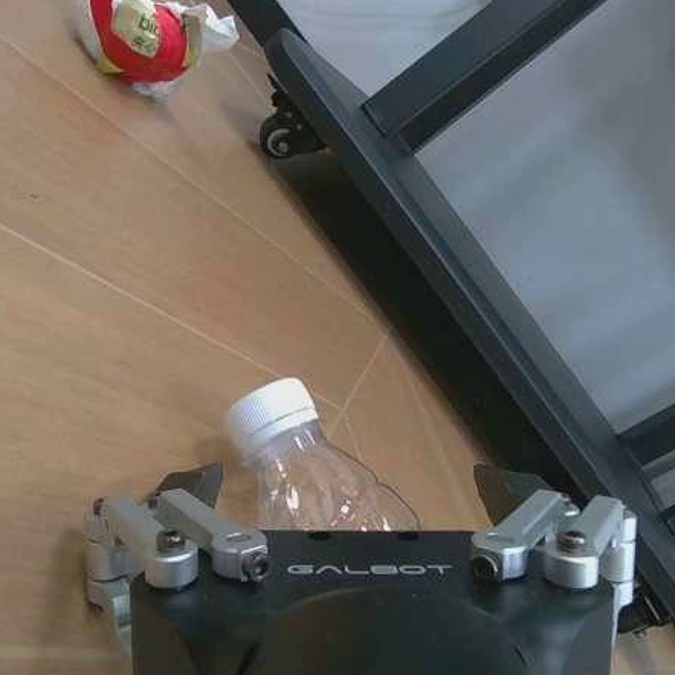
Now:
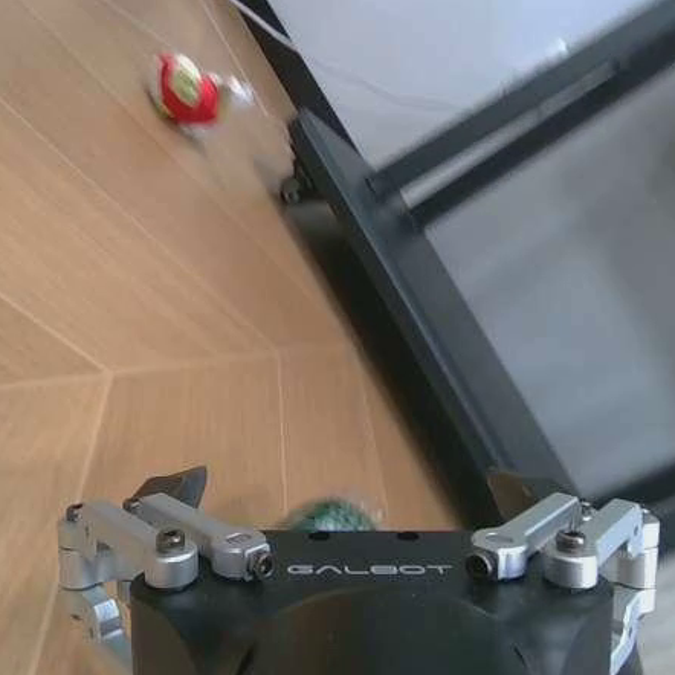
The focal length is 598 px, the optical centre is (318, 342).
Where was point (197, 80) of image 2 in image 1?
[152, 15]
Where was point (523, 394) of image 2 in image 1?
[537, 322]
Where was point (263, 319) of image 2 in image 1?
[313, 362]
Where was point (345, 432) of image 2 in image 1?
[429, 477]
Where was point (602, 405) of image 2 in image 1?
[623, 323]
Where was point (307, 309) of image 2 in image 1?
[339, 309]
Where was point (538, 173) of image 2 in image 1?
[538, 64]
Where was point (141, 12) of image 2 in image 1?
out of view
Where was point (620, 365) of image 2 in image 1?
[642, 279]
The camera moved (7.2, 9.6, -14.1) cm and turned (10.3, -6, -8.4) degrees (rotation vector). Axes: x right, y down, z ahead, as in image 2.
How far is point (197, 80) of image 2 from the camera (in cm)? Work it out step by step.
Match in image 1: (152, 15)
Lens distortion: small
Without the rotation = (152, 15) rotated by (-10.3, 6, 8.4) degrees = (265, 134)
Parallax in x = 265 - 197 = 68 px
Pixels from centre = 265 - 318 = -53 px
Depth = (focal length · move right - pixels from centre · move ahead) / parallax = (598 · 7.2 - (-53) · (-14.1)) / 68 = (4305.6 - 747.3) / 68 = 3558.3 / 68 = 52.3 cm
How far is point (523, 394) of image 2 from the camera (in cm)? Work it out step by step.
Match in image 1: (537, 322)
Lens distortion: small
Without the rotation = (537, 322) rotated by (-10.3, 6, 8.4) degrees = (608, 471)
Parallax in x = 608 - 523 = 85 px
Pixels from centre = 608 - 318 = 290 px
Depth = (focal length · move right - pixels from centre · move ahead) / parallax = (598 · 7.2 - 290 · (-14.1)) / 85 = (4305.6 - (-4089)) / 85 = 8394.6 / 85 = 98.8 cm
